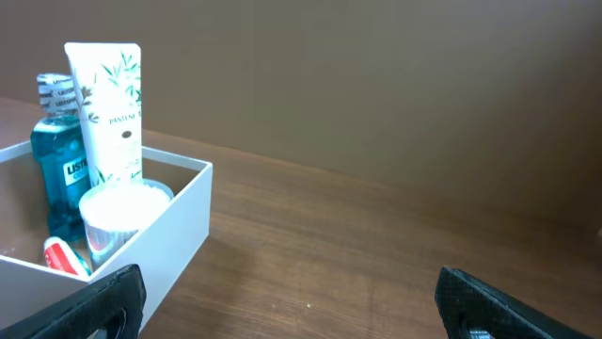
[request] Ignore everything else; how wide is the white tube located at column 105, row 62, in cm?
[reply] 5.5 centimeters
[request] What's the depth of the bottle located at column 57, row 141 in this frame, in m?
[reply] 0.281 meters
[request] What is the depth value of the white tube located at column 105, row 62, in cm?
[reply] 27.5 centimeters
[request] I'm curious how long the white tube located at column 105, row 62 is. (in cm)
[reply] 13.2 centimeters
